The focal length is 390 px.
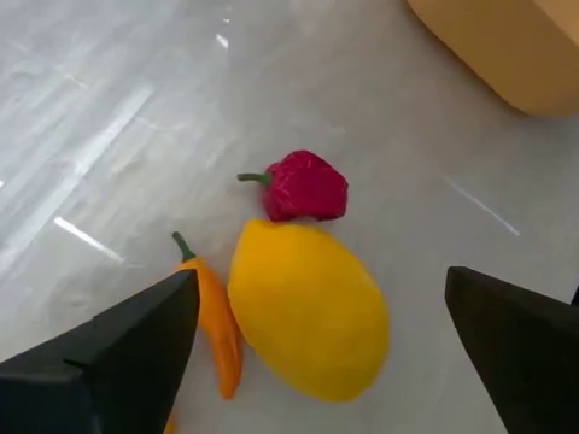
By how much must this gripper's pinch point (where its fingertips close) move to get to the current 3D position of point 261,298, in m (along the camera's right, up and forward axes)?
(-0.017, -0.005, 0.010)

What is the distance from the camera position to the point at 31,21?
14.4 cm

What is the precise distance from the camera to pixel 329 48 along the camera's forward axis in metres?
0.18

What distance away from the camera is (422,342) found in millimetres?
182

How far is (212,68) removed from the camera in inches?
6.41

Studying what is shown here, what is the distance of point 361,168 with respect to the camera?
0.18 meters

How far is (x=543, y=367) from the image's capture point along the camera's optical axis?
7.1cm

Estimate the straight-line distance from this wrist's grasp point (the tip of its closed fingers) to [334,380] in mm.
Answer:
33

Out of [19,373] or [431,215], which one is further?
[431,215]

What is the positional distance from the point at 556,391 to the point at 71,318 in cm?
14.6

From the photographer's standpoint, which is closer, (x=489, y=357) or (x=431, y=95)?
(x=489, y=357)

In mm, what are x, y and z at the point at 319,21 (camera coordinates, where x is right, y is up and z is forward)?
(13, 90, 179)

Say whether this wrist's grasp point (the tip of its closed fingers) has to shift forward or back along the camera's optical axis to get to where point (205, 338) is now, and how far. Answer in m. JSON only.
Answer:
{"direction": "forward", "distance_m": 0.043}

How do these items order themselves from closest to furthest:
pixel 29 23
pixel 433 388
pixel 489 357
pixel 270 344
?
1. pixel 489 357
2. pixel 270 344
3. pixel 29 23
4. pixel 433 388

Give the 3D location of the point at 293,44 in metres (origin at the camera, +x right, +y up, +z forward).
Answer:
(0.002, 0.077, 0.174)

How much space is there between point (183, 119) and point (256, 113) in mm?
30

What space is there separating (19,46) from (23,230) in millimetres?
68

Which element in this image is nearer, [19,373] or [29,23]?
[19,373]

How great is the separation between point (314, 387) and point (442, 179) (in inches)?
4.74

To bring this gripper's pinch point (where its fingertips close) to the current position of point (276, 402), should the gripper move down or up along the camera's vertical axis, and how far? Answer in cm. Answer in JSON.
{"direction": "down", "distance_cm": 5.6}

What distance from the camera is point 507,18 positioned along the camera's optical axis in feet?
0.52

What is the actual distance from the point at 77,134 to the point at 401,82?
0.474 ft

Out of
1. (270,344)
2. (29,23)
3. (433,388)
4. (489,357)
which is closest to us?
(489,357)

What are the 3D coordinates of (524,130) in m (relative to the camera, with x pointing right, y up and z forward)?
(0.125, 0.046, 0.209)

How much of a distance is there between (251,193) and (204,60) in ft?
0.19

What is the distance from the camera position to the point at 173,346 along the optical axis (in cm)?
8.9

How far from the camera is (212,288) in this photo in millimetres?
142
